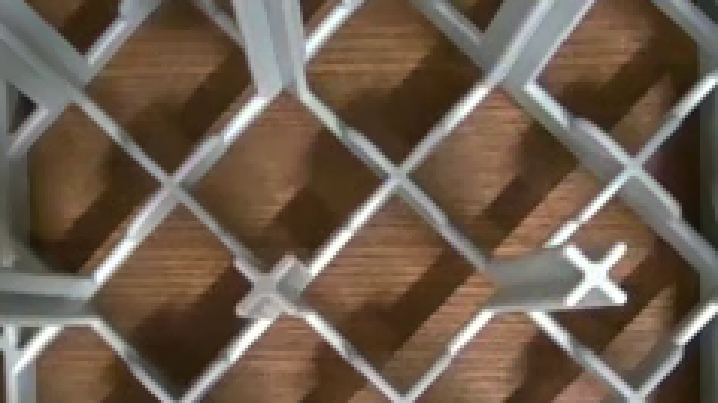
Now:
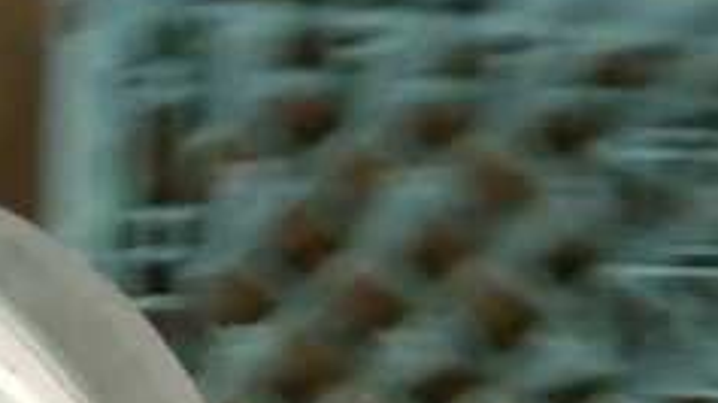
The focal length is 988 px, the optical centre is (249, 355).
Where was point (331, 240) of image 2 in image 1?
out of view
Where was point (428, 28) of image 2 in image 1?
out of view
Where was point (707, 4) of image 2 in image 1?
out of view
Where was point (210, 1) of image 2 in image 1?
out of view
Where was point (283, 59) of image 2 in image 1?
out of view
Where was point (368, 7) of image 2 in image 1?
out of view
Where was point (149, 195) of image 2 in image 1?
out of view
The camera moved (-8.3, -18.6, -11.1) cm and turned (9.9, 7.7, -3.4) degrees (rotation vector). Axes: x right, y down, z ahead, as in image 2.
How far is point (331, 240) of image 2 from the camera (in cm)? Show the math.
Same point in image 1: out of view, so can't triangulate
Estimated depth: about 38.1 cm
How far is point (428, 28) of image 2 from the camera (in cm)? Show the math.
Same point in image 1: out of view, so can't triangulate
Estimated depth: about 38.6 cm
